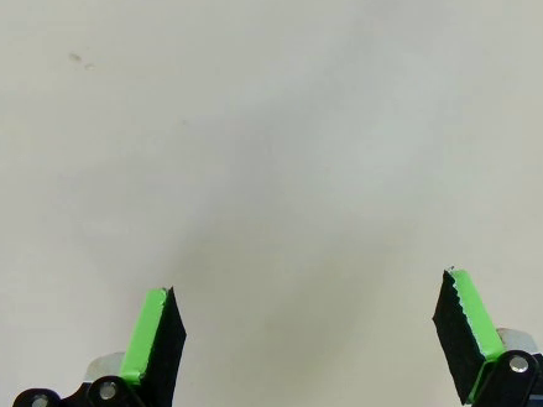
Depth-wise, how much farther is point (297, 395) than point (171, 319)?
19.3 cm
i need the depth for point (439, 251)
30.5 cm
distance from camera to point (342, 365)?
31.7 cm
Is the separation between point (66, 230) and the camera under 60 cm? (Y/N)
Y
